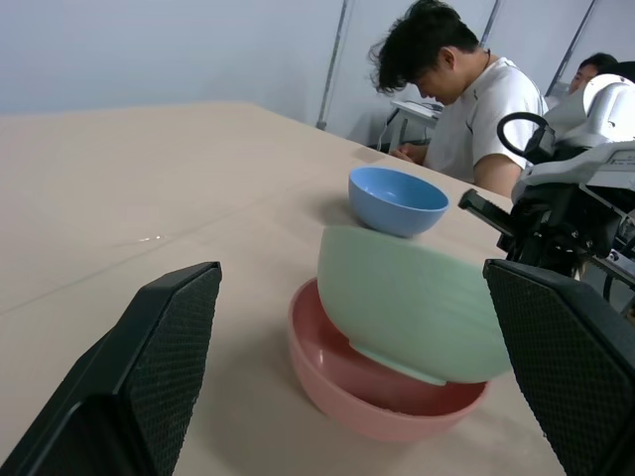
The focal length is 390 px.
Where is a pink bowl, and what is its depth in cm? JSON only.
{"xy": [318, 356], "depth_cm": 27.2}
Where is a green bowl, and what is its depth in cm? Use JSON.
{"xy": [411, 306], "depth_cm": 19.4}
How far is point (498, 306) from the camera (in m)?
0.097
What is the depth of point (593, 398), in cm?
6.2
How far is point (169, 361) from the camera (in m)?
0.069
